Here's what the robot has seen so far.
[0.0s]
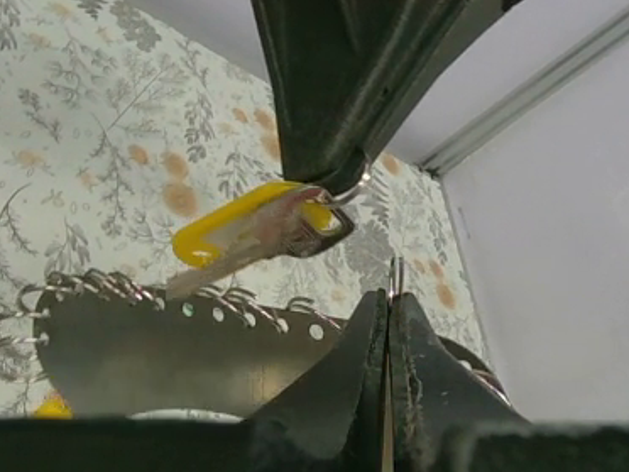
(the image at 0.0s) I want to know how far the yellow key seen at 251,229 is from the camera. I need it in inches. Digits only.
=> 6.5
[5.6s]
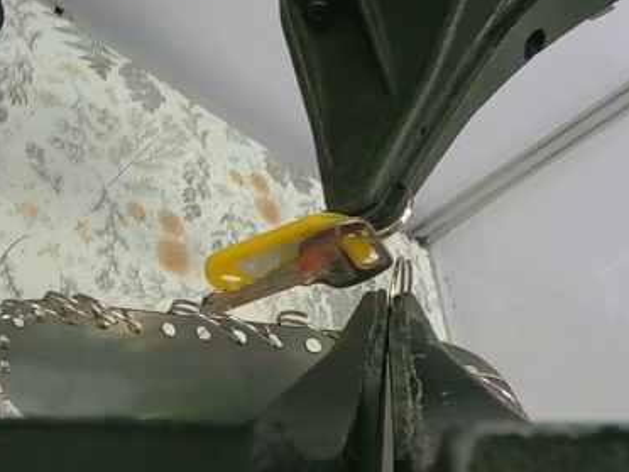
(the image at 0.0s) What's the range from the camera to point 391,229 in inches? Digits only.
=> 34.5
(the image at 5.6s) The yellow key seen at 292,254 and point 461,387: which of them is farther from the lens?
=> yellow key seen at 292,254
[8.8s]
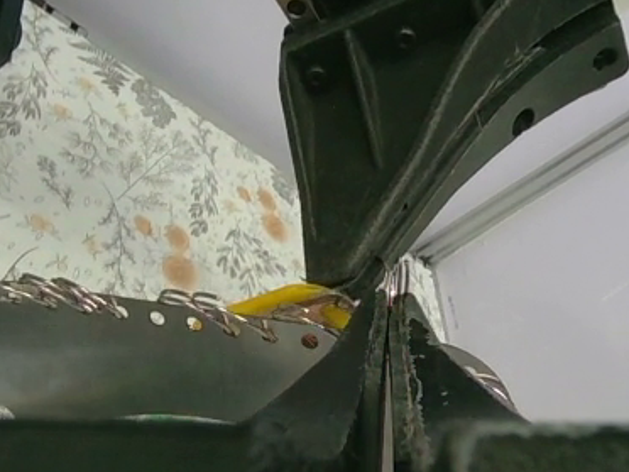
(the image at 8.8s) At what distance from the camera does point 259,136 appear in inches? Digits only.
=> 36.0
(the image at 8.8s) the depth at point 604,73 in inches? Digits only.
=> 7.8
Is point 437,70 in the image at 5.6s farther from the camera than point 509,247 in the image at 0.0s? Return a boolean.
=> false
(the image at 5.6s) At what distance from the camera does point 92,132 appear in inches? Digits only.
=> 26.1
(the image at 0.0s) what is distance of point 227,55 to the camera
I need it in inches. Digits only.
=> 33.6
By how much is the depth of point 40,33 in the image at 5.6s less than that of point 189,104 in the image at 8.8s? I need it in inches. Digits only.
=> 6.7
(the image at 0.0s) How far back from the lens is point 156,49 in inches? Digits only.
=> 28.7
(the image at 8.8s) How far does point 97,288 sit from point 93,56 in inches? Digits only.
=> 11.3
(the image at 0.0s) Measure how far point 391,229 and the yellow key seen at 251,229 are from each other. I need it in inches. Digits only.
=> 28.4
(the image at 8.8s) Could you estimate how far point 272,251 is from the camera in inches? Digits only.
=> 31.0
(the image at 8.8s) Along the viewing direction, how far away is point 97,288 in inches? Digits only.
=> 22.8
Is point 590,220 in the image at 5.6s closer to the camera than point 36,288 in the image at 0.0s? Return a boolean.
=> false
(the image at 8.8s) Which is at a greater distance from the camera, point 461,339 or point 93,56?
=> point 461,339
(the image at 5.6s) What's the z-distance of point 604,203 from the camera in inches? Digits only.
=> 35.3
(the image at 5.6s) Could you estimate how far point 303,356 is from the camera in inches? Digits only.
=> 6.5
